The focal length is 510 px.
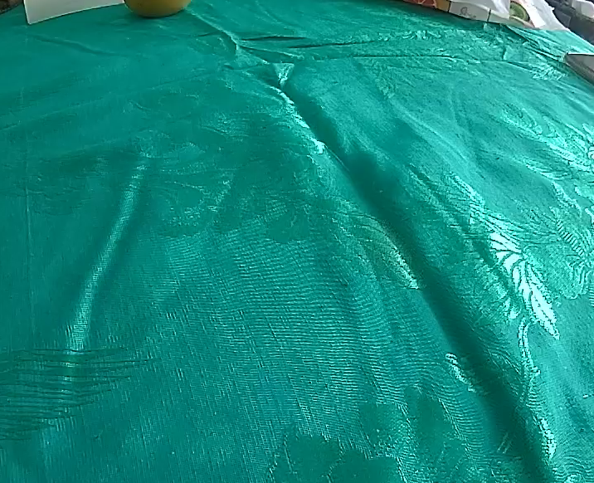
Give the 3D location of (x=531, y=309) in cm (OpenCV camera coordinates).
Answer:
(7.6, 1.9, 15.2)

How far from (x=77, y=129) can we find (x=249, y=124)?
7.7cm

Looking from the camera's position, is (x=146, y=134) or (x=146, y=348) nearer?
(x=146, y=348)

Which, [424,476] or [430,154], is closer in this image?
[424,476]

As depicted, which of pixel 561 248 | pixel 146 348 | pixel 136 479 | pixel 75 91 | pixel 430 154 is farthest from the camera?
pixel 75 91

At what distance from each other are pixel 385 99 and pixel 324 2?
173 millimetres

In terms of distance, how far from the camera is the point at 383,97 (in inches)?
9.82

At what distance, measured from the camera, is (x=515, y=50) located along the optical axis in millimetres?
349

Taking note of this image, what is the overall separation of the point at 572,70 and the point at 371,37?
0.167 m

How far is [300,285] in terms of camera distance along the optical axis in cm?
15.1

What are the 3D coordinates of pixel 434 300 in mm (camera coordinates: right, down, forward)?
(42, 17, 151)

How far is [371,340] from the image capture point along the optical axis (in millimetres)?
138

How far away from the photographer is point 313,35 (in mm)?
311

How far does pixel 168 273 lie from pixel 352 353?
6.0 cm

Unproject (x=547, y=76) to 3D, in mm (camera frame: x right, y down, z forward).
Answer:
(176, -122, 317)

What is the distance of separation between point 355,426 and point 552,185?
0.508ft

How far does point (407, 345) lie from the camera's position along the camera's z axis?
13.8cm

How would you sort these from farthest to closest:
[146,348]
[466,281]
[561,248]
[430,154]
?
[430,154]
[561,248]
[466,281]
[146,348]

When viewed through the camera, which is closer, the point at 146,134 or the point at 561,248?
the point at 561,248

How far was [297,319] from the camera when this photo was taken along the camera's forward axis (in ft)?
0.464

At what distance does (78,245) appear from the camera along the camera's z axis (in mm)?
157

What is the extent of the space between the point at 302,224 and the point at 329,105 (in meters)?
0.089

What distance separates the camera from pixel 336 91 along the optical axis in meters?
0.248
